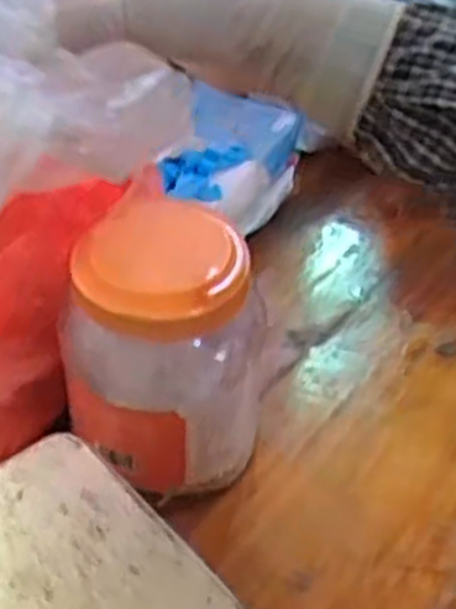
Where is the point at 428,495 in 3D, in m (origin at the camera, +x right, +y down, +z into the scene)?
(0.150, 0.144, 0.695)

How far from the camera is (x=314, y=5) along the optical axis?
16.27 inches

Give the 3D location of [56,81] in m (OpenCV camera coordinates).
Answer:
(-0.068, -0.087, 0.360)

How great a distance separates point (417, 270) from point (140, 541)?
44.5 centimetres

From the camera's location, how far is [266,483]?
0.709 m

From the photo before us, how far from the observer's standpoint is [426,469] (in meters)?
0.711

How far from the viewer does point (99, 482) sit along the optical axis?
21.19 inches

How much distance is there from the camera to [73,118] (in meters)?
0.347

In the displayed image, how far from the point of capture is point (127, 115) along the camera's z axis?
0.357 meters

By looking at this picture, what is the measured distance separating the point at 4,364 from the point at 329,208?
464mm

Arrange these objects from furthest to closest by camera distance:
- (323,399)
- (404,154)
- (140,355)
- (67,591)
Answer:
(323,399) > (140,355) > (67,591) > (404,154)

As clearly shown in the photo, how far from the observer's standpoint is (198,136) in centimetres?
87.2

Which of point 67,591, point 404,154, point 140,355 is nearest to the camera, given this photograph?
point 404,154

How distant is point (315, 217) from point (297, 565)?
428mm

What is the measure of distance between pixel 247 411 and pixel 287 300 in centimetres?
17.5

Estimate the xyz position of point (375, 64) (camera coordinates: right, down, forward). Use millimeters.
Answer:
(63, -103, 404)

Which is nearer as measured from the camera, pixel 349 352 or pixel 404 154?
pixel 404 154

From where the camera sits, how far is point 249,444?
70.0cm

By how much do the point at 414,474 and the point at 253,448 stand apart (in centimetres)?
12.5

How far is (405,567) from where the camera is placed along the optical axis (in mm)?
653

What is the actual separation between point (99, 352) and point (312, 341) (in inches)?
10.67
